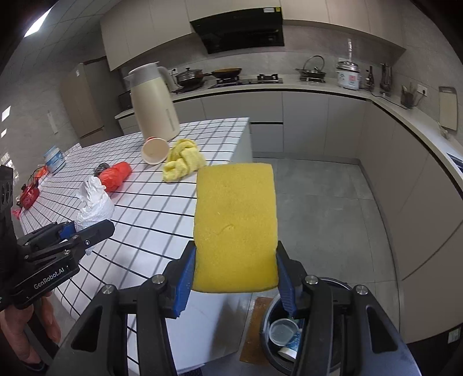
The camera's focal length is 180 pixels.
### Tell me the width of the yellow sponge at (235, 235) in the real world. Tell me briefly.
Just about 0.057 m.

### How far apart are the red bag at (111, 178) and the yellow sponge at (235, 235) in real space, point to point? Answer in a sentence.
That's roughly 0.347 m.

### I'm trying to figure out if the red bag at (111, 178) or the yellow sponge at (235, 235) is closer to the camera. Which? Answer in a sentence.
The yellow sponge is closer to the camera.

